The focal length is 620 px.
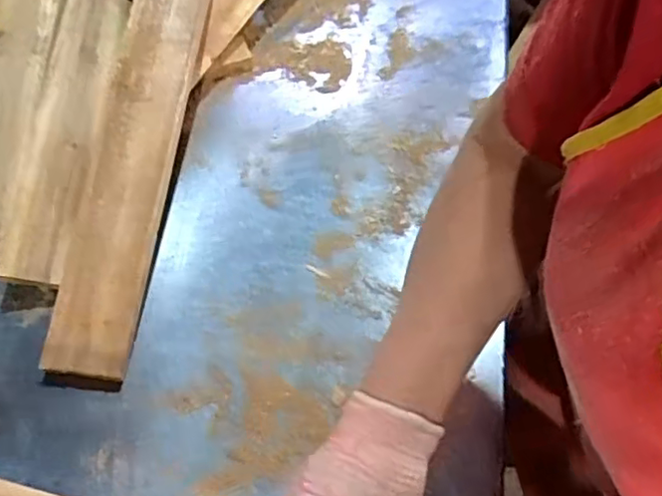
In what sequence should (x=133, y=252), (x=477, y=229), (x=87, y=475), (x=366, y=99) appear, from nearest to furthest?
(x=477, y=229)
(x=87, y=475)
(x=133, y=252)
(x=366, y=99)

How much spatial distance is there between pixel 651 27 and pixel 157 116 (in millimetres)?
576

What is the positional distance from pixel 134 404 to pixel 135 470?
0.065 metres

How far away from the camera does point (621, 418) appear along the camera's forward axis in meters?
0.241

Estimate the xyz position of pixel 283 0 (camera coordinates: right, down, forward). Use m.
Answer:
(-0.067, -0.343, 0.903)

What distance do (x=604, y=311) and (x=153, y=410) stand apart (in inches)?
18.64

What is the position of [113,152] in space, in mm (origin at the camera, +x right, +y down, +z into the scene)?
(-236, -102, 686)

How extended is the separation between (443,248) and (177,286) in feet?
1.185

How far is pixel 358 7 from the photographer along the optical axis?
912mm

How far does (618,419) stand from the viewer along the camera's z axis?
24.5cm

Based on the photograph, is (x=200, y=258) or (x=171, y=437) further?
(x=200, y=258)

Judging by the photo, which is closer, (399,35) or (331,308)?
(331,308)

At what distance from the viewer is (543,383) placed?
2.289 feet

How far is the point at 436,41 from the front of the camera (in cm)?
86.5

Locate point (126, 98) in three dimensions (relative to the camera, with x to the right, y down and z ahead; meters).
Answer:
(-0.224, -0.162, 0.698)

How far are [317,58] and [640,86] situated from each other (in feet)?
2.177

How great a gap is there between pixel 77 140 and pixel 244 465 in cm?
41.3

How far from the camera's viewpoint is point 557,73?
1.057ft

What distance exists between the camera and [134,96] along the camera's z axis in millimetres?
701

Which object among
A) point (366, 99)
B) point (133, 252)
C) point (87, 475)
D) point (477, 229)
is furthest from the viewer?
point (366, 99)

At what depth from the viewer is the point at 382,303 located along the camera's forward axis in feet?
2.148

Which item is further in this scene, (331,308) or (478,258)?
(331,308)

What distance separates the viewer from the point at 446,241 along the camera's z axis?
0.423 metres
